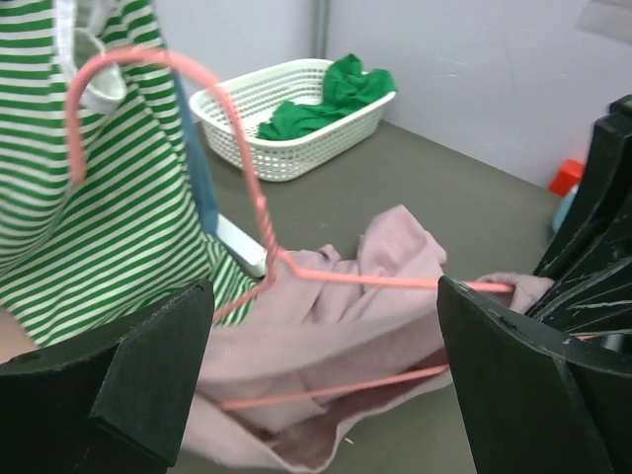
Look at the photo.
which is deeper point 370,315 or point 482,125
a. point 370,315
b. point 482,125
b
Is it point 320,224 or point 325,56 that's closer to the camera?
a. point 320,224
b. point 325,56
a
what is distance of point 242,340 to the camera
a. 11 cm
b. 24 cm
b
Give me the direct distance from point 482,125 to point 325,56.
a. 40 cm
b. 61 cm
a
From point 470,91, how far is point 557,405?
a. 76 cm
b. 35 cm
a
